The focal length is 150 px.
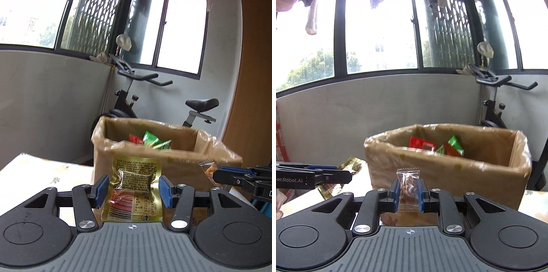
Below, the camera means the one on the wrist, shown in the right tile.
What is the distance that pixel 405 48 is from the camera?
1.323 meters

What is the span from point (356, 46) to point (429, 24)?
2.725 feet

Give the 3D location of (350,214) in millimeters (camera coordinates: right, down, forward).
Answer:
(-34, 42, 74)

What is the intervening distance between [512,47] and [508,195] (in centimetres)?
158.1

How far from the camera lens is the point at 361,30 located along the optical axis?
3.845ft

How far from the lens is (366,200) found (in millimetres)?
79

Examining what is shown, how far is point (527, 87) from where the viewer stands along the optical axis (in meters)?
0.909

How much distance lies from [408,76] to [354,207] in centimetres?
126.9

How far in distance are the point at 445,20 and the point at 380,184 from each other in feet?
6.311

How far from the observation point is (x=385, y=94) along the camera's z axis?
120.0cm

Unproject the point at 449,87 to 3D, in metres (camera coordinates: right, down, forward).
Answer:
(0.338, -0.445, 1.359)

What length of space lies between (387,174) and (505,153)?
0.890ft

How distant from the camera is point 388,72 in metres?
1.304

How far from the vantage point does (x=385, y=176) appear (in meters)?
0.274

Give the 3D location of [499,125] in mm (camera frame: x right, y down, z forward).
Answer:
(654, -87, 1042)

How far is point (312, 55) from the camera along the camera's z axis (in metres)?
1.083

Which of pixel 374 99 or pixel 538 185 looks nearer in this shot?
pixel 538 185

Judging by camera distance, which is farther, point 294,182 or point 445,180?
point 445,180

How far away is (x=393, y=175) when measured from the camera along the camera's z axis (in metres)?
0.260

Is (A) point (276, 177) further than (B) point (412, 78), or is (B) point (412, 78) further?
(B) point (412, 78)

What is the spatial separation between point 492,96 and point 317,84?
4.714 feet

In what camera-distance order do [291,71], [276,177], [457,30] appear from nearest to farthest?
[276,177] → [291,71] → [457,30]

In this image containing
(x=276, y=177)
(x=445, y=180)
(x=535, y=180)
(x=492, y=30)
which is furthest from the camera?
(x=492, y=30)
